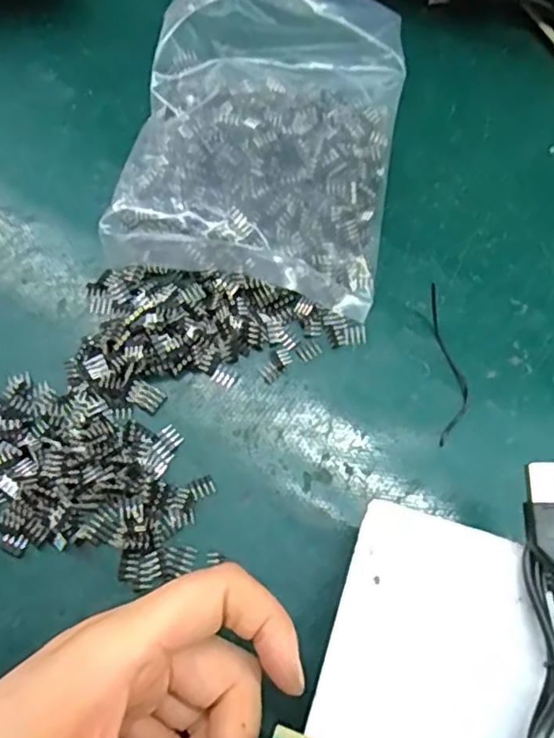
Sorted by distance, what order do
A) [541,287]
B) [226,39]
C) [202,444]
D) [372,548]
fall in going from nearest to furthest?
[372,548]
[202,444]
[541,287]
[226,39]

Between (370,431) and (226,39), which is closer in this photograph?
(370,431)

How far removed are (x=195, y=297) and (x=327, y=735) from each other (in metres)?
0.17

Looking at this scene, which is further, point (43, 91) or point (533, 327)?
point (43, 91)

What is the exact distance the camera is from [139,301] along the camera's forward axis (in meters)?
0.27

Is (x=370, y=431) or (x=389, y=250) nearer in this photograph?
(x=370, y=431)

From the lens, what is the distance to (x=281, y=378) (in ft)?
0.87

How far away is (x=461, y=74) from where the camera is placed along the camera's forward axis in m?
0.33

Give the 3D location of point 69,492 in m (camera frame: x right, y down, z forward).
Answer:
(-0.081, 0.048, 0.242)

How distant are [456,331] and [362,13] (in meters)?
0.18

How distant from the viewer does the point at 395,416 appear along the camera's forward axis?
26.0 cm

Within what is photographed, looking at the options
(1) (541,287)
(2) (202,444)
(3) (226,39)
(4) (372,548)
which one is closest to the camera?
(4) (372,548)

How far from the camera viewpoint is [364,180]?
289 millimetres

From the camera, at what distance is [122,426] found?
253 millimetres

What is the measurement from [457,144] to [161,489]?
0.727ft

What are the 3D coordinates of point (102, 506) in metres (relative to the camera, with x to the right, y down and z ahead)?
(-0.068, 0.054, 0.245)

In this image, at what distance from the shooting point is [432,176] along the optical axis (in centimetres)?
30.2

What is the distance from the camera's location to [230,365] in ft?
0.88

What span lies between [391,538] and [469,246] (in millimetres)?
150

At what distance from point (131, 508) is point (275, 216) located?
14.4 centimetres

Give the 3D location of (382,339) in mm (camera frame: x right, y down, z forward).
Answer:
(46, -13, 272)

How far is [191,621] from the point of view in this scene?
0.589 ft

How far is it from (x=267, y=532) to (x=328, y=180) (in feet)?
0.53
